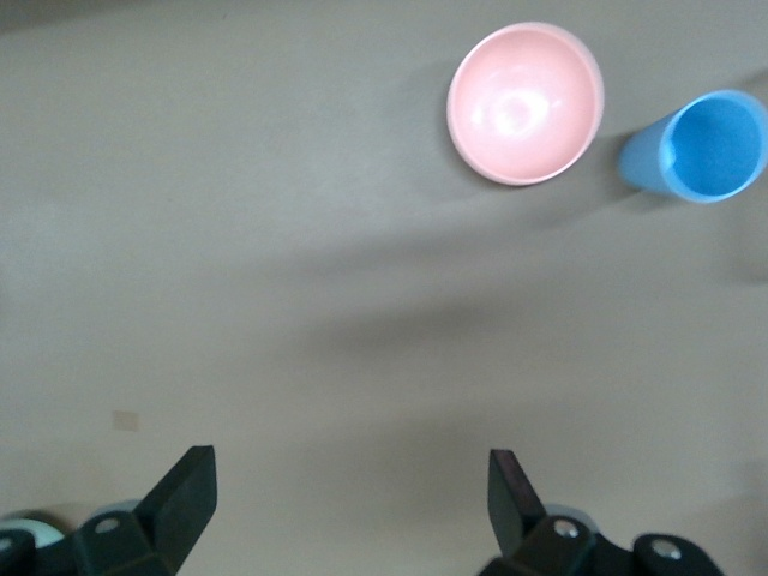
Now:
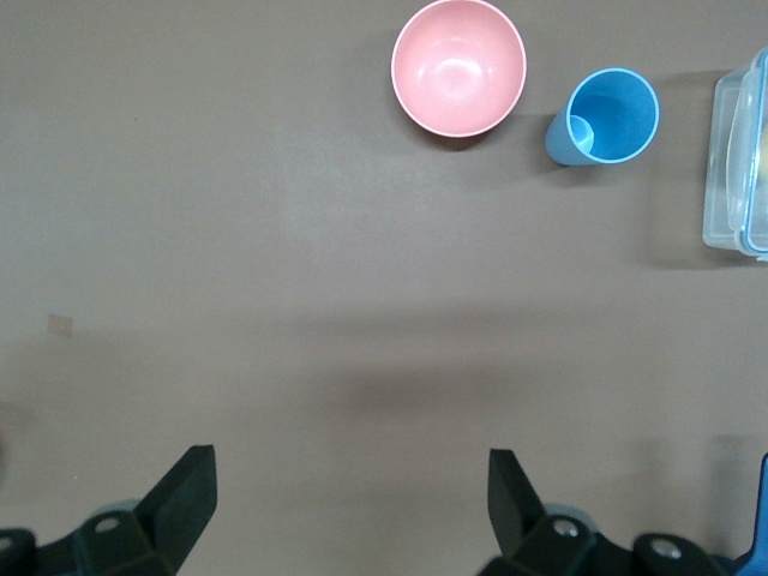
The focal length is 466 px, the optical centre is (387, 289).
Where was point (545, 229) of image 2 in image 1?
[626, 262]
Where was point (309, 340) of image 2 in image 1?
[385, 404]
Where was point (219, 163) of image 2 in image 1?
[266, 234]
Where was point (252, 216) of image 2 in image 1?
[309, 285]
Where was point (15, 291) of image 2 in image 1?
[73, 390]
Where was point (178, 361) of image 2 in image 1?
[251, 441]
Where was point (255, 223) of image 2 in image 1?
[313, 293]
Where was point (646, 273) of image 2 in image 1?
[739, 294]
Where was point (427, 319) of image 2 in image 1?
[507, 370]
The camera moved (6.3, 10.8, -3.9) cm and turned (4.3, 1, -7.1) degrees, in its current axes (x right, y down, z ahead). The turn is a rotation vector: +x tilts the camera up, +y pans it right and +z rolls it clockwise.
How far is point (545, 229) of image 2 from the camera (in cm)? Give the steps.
In image 1: (626, 262)
Lens distortion: small
Without the rotation = (626, 262) rotated by (-4.3, -1, 7.1) degrees = (615, 326)
Shift in y = 326 - 229 = 97 px
Pixels from centre = 326 - 289 = 37 px
Depth = (focal length × move down - pixels from centre × move ahead) / shift = (466 × 10.8 - 37 × (-3.9)) / 97 = (5032.8 - (-144.3)) / 97 = 5177.1 / 97 = 53.4 cm
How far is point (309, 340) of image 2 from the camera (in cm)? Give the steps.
In image 1: (385, 404)
Lens distortion: small
Without the rotation = (385, 404) rotated by (-4.3, -1, 7.1) degrees = (360, 440)
Shift in y = 440 - 340 = 100 px
Pixels from centre = 440 - 289 = 151 px
Depth = (focal length × move down - pixels from centre × move ahead) / shift = (466 × 10.8 - 151 × (-3.9)) / 100 = (5032.8 - (-588.9)) / 100 = 5621.7 / 100 = 56.2 cm
